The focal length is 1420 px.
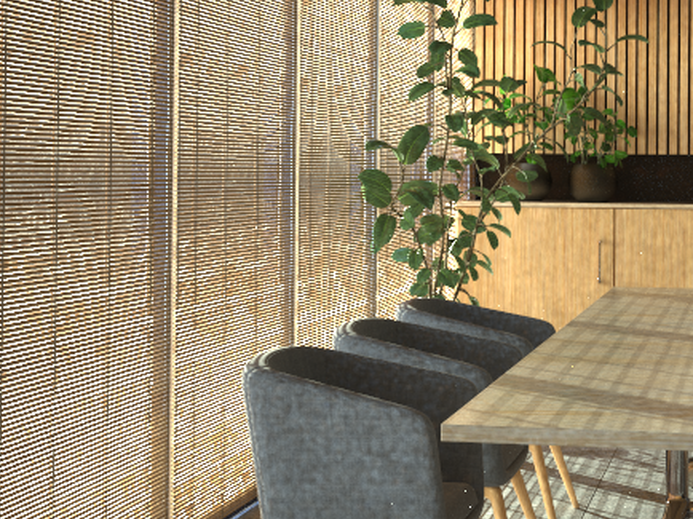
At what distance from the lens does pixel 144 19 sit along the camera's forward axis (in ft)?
17.2

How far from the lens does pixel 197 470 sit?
19.2ft

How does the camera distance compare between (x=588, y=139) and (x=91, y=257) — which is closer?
(x=91, y=257)

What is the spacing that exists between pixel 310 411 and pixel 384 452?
24cm

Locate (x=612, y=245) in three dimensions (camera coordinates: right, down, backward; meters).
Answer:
(1.93, -0.10, -10.18)

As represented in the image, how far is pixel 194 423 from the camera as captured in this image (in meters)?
5.80

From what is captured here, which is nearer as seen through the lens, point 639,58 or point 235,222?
point 235,222

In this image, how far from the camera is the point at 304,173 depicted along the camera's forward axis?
23.1ft

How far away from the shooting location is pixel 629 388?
3711mm

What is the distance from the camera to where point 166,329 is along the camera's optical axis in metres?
5.58

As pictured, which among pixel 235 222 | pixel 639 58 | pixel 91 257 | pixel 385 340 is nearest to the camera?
pixel 91 257

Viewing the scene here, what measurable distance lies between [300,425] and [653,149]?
7081mm

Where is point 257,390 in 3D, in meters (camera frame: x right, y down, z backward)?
(-0.25, 0.37, -4.17)

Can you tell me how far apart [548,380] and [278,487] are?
86 cm

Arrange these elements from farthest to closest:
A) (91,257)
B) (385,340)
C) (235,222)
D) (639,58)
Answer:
(639,58) → (235,222) → (385,340) → (91,257)

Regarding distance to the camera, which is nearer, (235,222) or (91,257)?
(91,257)

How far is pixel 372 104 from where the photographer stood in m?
8.22

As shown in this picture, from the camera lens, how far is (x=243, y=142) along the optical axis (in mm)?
6230

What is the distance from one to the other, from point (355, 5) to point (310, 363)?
3.63 m

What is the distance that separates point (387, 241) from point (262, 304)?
1.61 m

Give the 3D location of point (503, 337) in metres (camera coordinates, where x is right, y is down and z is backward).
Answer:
(0.64, 0.32, -5.74)

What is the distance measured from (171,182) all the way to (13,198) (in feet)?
3.80

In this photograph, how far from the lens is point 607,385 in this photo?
3771 millimetres
